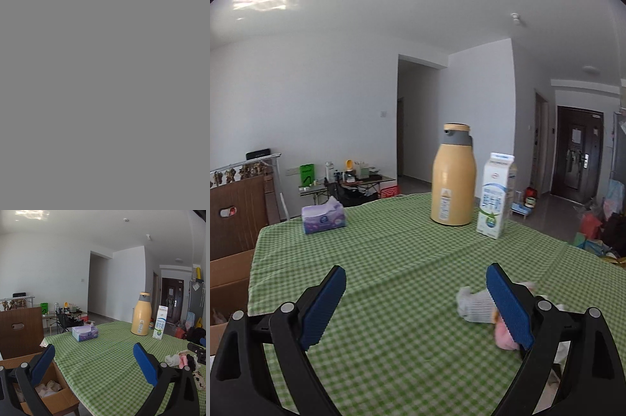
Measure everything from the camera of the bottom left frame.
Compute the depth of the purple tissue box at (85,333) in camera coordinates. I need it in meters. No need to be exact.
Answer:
0.5 m.
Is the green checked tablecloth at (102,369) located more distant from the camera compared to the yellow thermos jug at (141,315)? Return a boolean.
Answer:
False
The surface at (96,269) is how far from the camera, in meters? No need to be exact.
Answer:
4.1 m.
